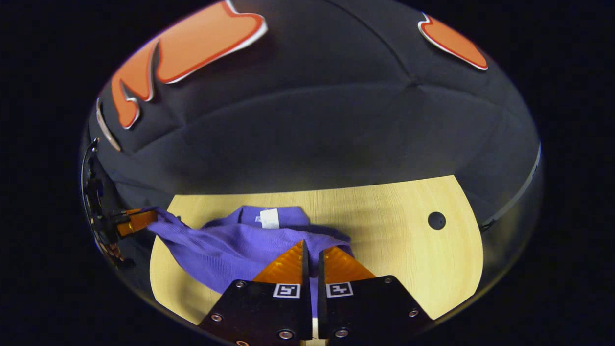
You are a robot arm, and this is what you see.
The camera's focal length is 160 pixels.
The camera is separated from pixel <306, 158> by 27.4 cm.
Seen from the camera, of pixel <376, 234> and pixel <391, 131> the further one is pixel <376, 234>.
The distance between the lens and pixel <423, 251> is 22.9 cm.
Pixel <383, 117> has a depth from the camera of 18.4 cm.
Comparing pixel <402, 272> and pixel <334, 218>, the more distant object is pixel <334, 218>.
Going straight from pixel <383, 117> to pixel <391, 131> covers 3.5 cm.
